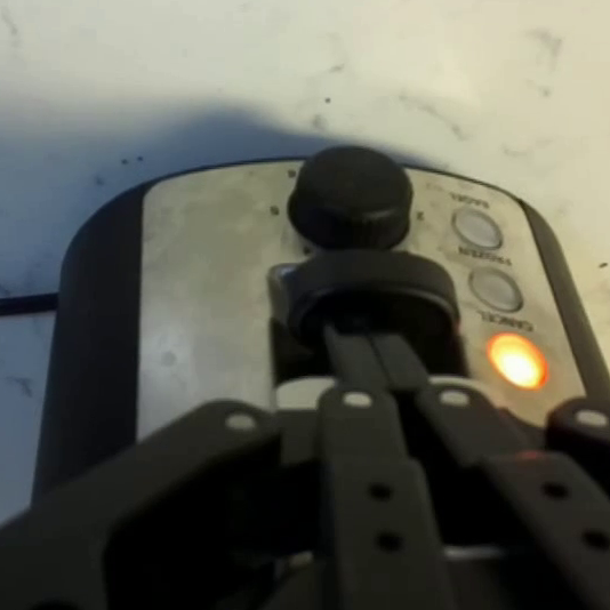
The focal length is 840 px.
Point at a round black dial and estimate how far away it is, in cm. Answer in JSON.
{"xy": [351, 197], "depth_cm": 19.0}
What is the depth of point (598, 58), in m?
0.22
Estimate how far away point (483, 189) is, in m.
0.23
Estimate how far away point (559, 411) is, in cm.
12.3
